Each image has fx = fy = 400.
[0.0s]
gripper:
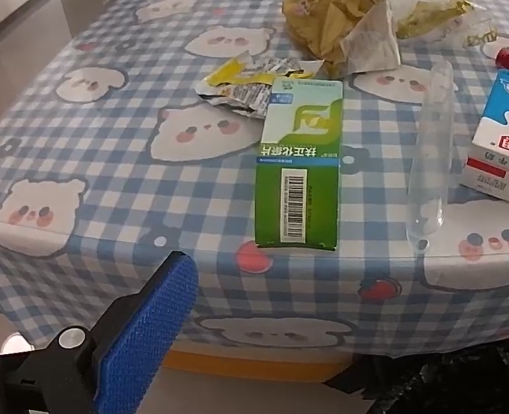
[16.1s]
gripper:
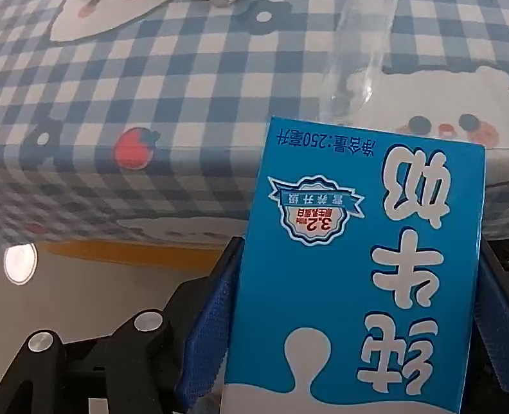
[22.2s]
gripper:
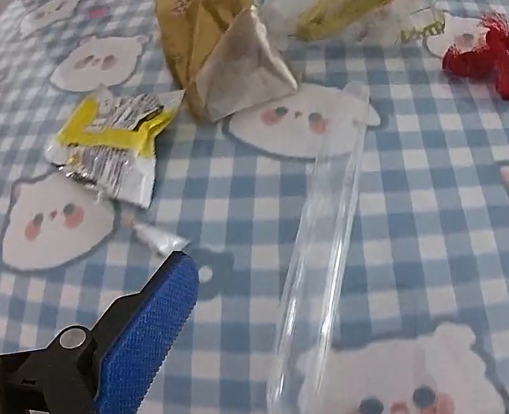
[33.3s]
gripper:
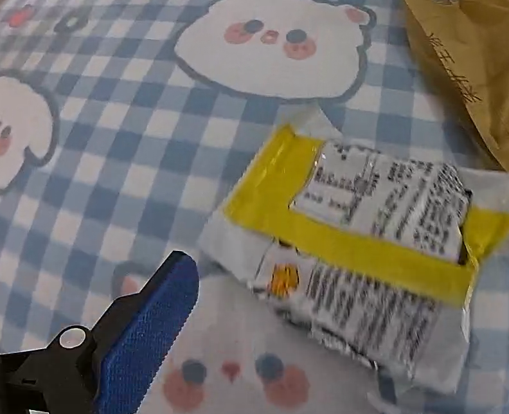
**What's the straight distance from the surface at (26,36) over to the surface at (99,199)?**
0.159 m

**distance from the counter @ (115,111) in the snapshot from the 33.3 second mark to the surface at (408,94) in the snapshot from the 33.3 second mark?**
0.143 m

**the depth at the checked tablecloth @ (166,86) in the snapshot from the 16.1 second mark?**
0.198 m

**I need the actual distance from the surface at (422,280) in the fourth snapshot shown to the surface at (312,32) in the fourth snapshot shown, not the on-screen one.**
0.138 m

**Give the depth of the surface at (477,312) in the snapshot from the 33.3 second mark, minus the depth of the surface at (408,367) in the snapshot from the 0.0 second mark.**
-0.240 m

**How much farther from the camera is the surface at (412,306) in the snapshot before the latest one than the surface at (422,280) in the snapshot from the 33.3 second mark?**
0.071 m

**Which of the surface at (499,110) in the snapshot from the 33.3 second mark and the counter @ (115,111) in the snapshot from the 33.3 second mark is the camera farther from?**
The counter @ (115,111) in the snapshot from the 33.3 second mark

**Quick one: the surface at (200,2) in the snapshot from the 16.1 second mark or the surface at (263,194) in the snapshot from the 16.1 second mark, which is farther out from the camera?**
The surface at (200,2) in the snapshot from the 16.1 second mark

